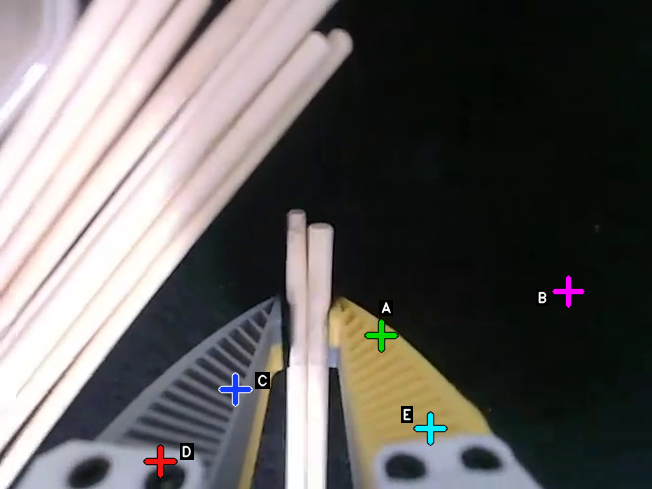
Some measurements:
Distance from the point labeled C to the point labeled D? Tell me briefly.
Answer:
Just about 2.4 centimetres.
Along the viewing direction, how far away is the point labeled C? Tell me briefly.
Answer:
Estimated at 9.5 centimetres.
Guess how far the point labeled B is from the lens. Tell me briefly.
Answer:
12.7 centimetres, roughly.
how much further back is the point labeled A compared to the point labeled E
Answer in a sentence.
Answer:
My estimate is 2.7 centimetres.
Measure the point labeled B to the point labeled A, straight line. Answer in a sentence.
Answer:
The distance is about 5.6 centimetres.
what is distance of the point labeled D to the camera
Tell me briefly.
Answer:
7.2 centimetres, roughly.
